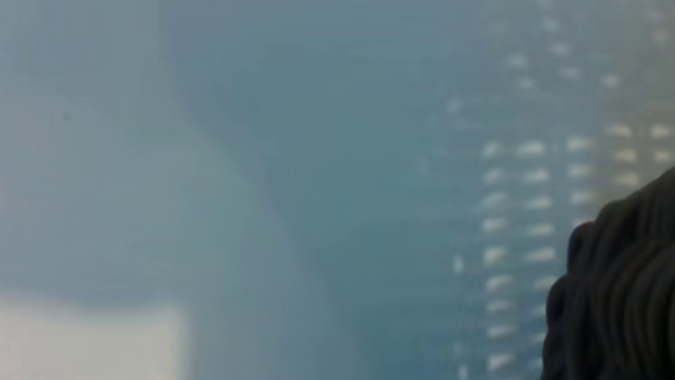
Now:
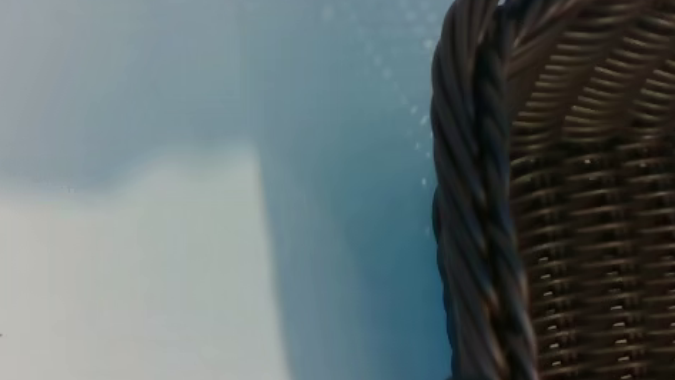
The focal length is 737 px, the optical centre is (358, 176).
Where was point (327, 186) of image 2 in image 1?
[364, 297]
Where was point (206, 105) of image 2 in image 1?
[167, 156]
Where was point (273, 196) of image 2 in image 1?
[275, 315]
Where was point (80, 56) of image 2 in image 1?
out of view
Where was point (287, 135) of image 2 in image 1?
[304, 210]
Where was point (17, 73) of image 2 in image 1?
out of view
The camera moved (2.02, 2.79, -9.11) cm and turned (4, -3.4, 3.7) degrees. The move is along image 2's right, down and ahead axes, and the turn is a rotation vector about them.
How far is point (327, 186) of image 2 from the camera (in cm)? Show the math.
Same point in image 1: (364, 297)
Lens distortion: small
Without the rotation = (364, 297) rotated by (-4, 3.4, -3.7) degrees = (418, 349)
Disparity in y = 349 - 186 = 163 px
Pixels from centre = 349 - 176 = 173 px
Depth = (focal length * move down - pixels from centre * move ahead) / disparity = (737 * 2.79 - 173 * (-9.11)) / 163 = (2056.23 - (-1576.03)) / 163 = 3632.26 / 163 = 22.3 cm
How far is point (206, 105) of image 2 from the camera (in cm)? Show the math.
Same point in image 1: (167, 156)
Lens distortion: small
Without the rotation = (167, 156) rotated by (-4, 3.4, -3.7) degrees = (214, 218)
Disparity in y = 218 - 105 = 113 px
Pixels from centre = 218 - 176 = 42 px
Depth = (focal length * move down - pixels from centre * move ahead) / disparity = (737 * 2.79 - 42 * (-9.11)) / 113 = (2056.23 - (-382.62)) / 113 = 2438.85 / 113 = 21.6 cm
